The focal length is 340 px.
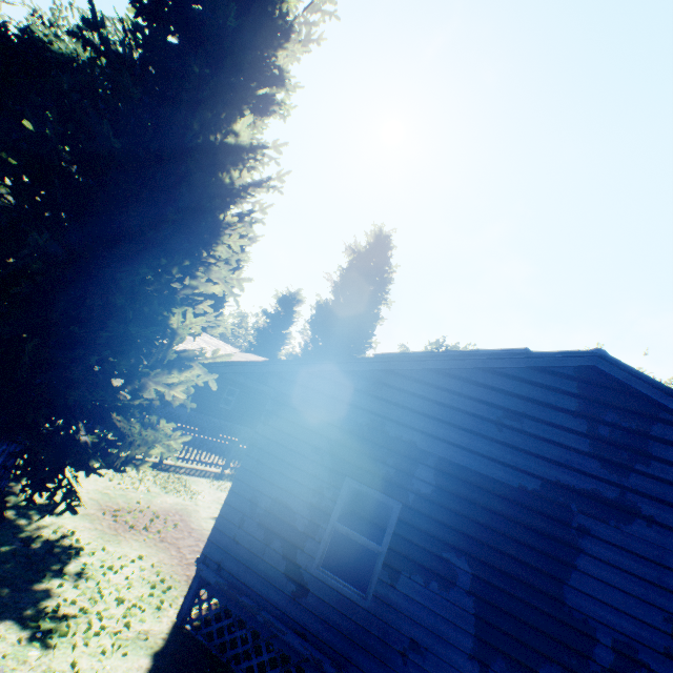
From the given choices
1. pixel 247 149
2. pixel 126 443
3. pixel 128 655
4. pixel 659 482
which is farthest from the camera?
pixel 247 149

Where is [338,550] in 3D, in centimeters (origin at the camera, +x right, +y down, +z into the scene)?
(5, 619, 973)

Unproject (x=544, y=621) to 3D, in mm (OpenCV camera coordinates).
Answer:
(2789, 3835, 4520)

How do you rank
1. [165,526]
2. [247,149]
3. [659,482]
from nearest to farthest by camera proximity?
[659,482] → [247,149] → [165,526]

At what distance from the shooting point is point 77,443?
19.5 feet

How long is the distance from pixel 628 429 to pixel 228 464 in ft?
51.5

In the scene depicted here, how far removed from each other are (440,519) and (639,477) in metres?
2.84

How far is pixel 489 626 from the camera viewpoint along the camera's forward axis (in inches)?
184

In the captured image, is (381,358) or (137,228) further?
(137,228)

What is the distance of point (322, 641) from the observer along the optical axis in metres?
5.21

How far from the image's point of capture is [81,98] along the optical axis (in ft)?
23.3

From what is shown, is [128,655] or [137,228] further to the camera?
[137,228]

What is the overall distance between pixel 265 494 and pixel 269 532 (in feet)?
2.06

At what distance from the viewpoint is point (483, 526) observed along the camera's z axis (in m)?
5.09

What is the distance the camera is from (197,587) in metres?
6.12

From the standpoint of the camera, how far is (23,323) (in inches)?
236

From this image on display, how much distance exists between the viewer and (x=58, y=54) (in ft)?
91.1

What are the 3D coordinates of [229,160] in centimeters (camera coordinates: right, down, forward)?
(-271, -447, 854)

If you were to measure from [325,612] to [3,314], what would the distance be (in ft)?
27.0

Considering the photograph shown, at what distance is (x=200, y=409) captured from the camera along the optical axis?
23.7m

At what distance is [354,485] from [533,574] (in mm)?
2798

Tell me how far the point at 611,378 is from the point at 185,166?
878 centimetres

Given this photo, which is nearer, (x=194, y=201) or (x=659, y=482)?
(x=659, y=482)
